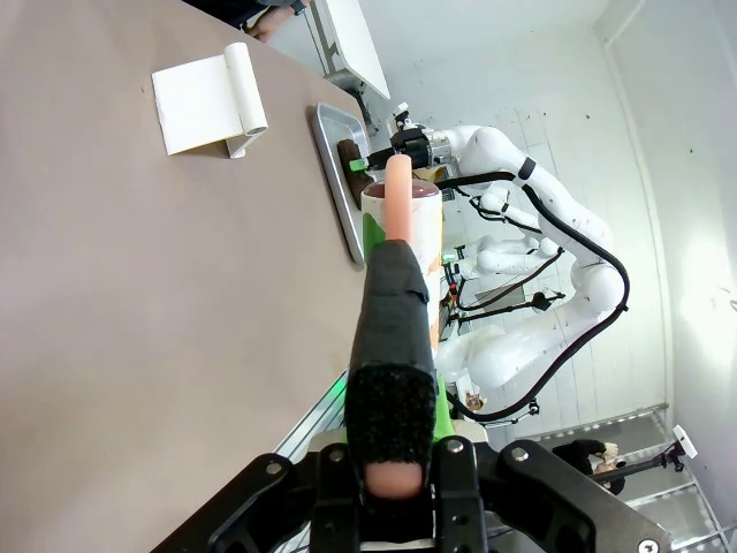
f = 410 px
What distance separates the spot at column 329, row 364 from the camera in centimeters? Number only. 65.4
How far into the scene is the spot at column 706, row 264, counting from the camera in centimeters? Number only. 238.1
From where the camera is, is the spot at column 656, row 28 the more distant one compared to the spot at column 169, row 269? yes
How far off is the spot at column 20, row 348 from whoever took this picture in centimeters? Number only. 20.7
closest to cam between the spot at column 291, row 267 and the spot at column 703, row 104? spot at column 291, row 267
